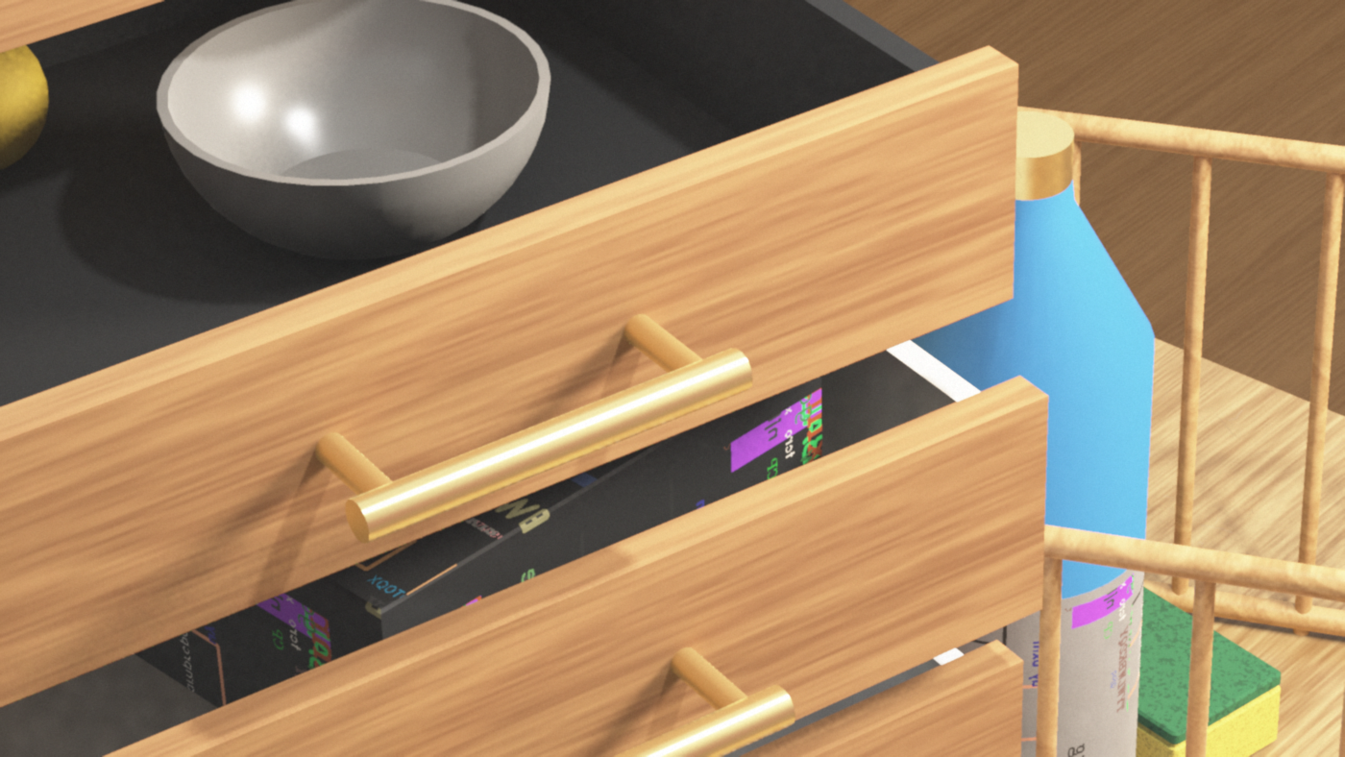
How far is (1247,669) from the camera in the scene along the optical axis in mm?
1499

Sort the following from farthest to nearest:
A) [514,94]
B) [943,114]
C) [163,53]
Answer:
[163,53] > [514,94] > [943,114]

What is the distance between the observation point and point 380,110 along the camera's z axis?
1.120 meters

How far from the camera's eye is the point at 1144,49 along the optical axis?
3.920 meters

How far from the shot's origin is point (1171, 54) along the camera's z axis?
3910 mm

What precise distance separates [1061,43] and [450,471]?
306.5cm

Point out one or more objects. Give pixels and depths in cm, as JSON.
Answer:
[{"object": "bowl", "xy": [355, 121], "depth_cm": 112.0}]

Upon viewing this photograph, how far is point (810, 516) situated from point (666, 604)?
0.150 feet

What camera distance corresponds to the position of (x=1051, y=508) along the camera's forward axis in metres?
1.314

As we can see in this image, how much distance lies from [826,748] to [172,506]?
0.772 feet

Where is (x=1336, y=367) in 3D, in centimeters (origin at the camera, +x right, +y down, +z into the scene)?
(57.4, -1.0, 343.8)

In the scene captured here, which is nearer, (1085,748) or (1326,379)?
(1085,748)

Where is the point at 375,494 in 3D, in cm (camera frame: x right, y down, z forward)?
(-6.8, 2.7, 91.4)

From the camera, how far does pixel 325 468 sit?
3.089 ft

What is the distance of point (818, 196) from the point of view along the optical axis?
3.262 feet

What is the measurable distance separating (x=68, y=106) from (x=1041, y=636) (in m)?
0.359

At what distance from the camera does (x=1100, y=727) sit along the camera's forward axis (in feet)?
4.514

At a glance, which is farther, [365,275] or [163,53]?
[163,53]
